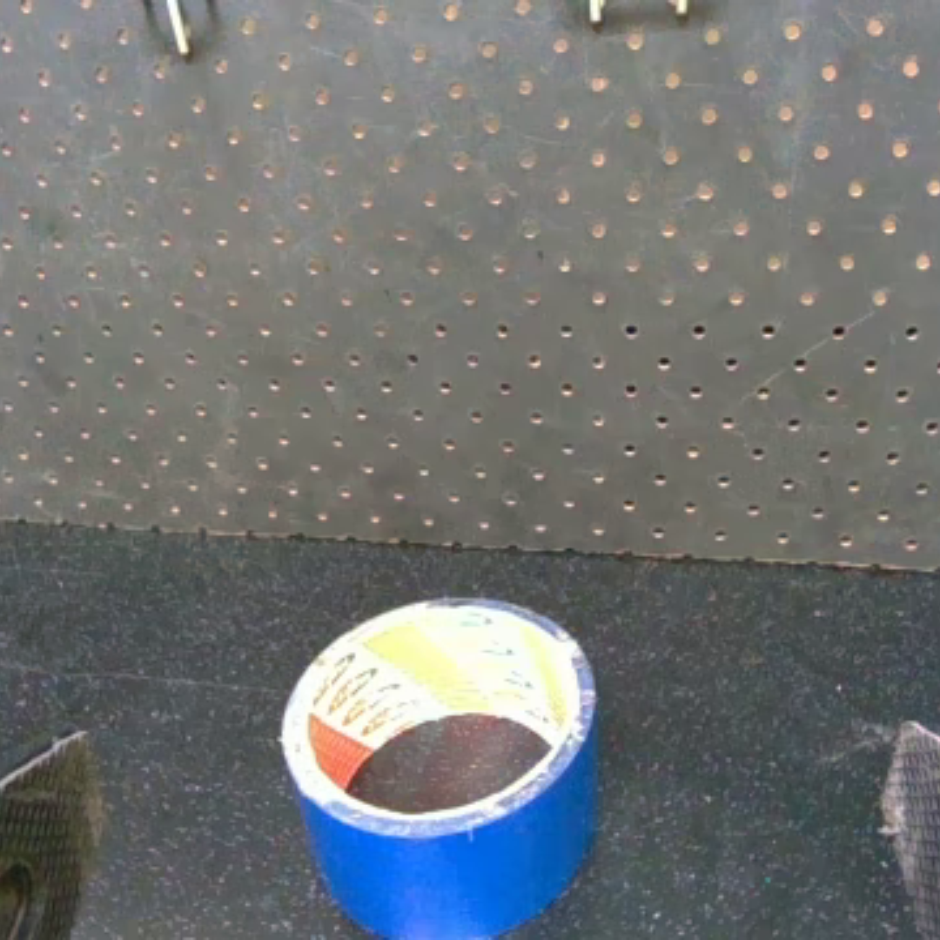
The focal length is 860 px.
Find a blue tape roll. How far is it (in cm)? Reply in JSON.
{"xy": [450, 873], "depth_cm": 21.8}
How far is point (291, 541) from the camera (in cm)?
41.0
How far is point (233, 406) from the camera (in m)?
0.387
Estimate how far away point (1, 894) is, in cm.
7.9
